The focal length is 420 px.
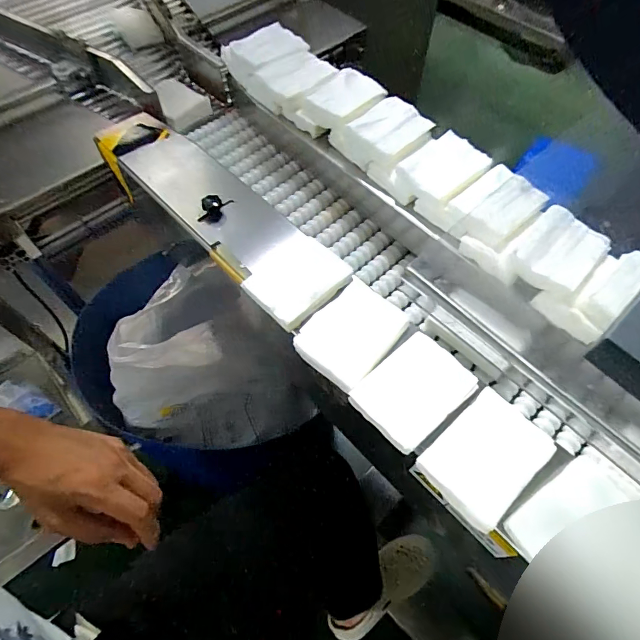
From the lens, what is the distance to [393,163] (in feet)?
1.689

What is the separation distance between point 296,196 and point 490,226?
0.922 ft

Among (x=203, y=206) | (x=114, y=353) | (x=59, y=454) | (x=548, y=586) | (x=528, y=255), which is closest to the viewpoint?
(x=59, y=454)

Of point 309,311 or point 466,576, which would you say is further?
point 466,576

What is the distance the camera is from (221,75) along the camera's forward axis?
26.91 inches

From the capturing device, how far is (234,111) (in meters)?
0.705

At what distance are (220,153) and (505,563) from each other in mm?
984

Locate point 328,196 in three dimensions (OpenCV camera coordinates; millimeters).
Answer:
(12, -180, 618)

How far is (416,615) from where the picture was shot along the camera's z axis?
0.898 m

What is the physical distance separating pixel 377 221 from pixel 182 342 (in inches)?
13.70

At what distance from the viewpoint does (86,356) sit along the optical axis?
1.167 metres

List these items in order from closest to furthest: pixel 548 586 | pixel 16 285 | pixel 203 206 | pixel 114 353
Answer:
pixel 203 206 < pixel 114 353 < pixel 548 586 < pixel 16 285

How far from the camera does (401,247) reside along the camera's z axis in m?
0.569

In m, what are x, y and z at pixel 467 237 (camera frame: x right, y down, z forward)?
(0.164, -0.091, 0.470)

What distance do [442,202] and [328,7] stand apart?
0.644 meters

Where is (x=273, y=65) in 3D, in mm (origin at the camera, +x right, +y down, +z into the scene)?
(-65, -359, 597)

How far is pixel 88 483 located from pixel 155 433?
51.4 cm

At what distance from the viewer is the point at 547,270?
44.2 centimetres

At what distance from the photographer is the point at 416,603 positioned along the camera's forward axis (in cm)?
90.6

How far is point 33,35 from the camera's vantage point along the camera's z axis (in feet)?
2.382

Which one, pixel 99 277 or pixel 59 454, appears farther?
pixel 99 277

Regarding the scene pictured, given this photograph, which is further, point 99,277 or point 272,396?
point 99,277

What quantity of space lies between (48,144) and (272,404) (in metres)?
0.629
